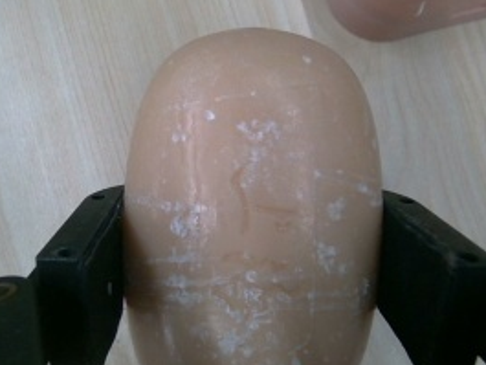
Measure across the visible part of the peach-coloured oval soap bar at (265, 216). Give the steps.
Actual size ≈ 5.0 cm
Edge pixels: (125, 216), (380, 216)
Size in the image = 380 - 125 = 255 px
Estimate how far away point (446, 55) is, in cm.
15.3
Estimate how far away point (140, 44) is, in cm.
15.3
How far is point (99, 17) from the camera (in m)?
0.153
